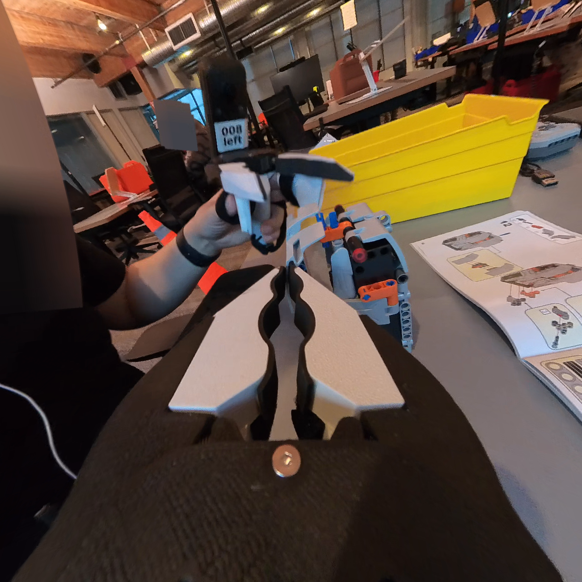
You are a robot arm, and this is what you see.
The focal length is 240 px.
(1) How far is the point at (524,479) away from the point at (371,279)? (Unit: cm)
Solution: It's about 12.7 cm.
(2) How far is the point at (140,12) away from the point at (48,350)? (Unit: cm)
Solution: It's about 679.0 cm.
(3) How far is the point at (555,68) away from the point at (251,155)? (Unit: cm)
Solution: It's about 417.2 cm.
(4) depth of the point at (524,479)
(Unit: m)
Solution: I'd estimate 0.124 m.
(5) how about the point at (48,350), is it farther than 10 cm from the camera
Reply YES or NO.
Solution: YES
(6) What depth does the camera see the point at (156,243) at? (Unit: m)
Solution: The camera is 3.072 m from the point at (156,243).
